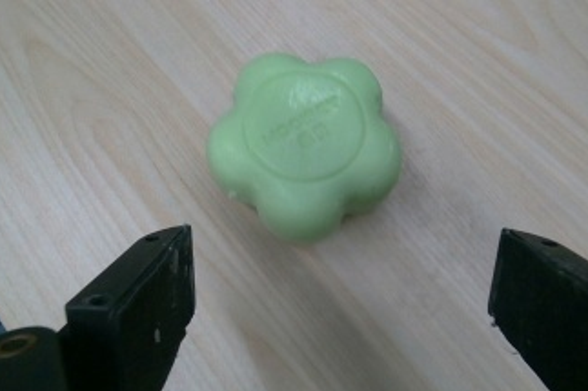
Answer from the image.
Operator: The flower-shaped soap bar — how wide is it in reality, in centimeters? Just the number.
Robot: 6.3
Operator: Estimate the distance from the camera to the flower-shaped soap bar. Use centimeters. Just the number.
Robot: 12.4
